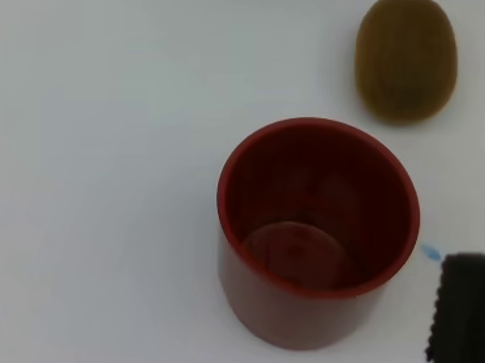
[request] What's the camera depth reading for the cup at (318,229)?
(A) 0.20 m
(B) 0.41 m
(C) 0.83 m
[reply] (B) 0.41 m
[request] Verify: width of the cup at (318,229) > 0.03 m?
(A) No
(B) Yes
[reply] (B) Yes
